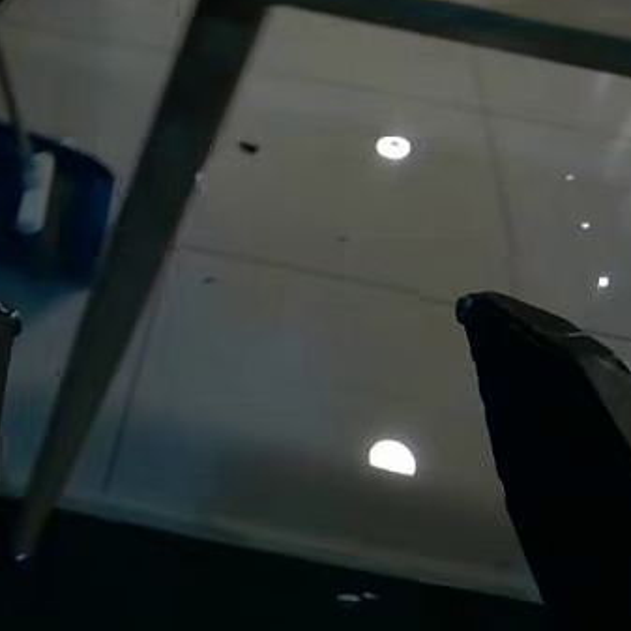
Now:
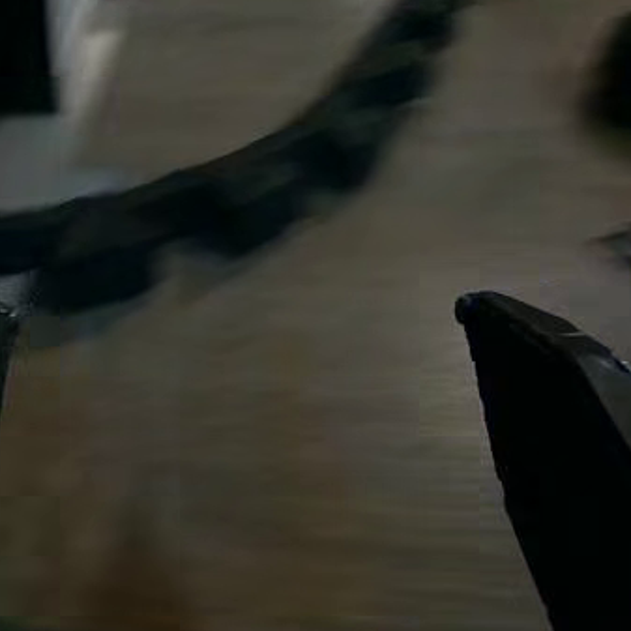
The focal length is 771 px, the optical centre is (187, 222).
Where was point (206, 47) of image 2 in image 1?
out of view
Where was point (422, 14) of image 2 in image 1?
out of view
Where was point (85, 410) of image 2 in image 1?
out of view
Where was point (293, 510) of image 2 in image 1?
out of view
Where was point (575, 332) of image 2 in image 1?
on the gripper
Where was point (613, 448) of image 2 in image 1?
on the gripper
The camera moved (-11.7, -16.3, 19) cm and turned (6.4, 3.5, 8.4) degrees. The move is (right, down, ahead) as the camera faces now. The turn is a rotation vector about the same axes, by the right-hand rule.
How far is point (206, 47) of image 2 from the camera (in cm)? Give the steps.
Same point in image 1: out of view, so can't triangulate
Depth: about 39.0 cm
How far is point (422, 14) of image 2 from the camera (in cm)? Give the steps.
Same point in image 1: out of view, so can't triangulate
Depth: about 38.7 cm
